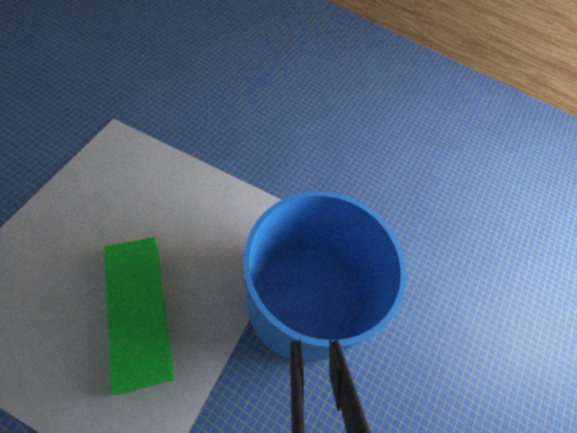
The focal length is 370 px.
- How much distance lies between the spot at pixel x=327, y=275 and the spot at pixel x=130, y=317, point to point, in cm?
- 21.2 centimetres
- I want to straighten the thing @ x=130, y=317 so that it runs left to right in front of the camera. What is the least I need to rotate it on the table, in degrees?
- 75 degrees
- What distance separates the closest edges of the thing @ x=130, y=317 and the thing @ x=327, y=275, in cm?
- 8.2 centimetres
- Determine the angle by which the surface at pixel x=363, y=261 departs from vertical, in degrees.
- 2 degrees
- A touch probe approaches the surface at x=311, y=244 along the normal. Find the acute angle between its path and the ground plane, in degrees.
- 2 degrees
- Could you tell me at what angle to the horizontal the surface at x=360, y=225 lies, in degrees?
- 88 degrees
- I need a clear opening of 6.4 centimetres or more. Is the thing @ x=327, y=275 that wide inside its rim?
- Yep
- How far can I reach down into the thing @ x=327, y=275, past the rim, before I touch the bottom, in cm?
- 11.3 centimetres
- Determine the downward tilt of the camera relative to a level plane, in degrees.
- 61 degrees
